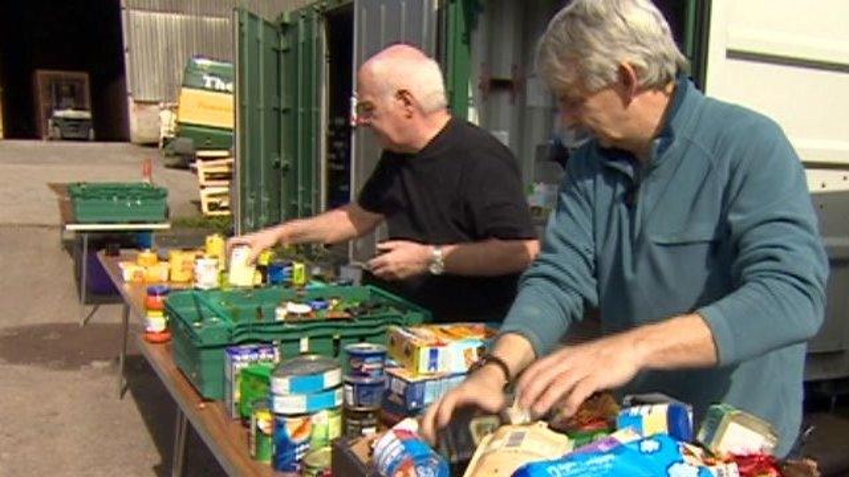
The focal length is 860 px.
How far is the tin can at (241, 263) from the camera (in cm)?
316.4
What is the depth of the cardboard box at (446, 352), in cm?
190.2
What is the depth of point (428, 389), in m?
1.783
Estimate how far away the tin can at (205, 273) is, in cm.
346.3
